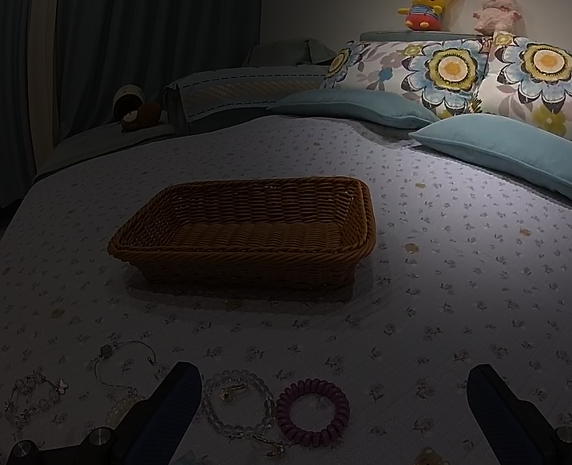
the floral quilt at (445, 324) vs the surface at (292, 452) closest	surface at (292, 452)
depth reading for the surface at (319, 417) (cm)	19.8
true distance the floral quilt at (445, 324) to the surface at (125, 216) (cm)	52.4
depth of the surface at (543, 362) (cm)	20.0
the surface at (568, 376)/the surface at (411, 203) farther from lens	surface at (411, 203)
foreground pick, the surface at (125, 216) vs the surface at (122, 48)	surface at (125, 216)
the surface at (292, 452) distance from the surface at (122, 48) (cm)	251.0
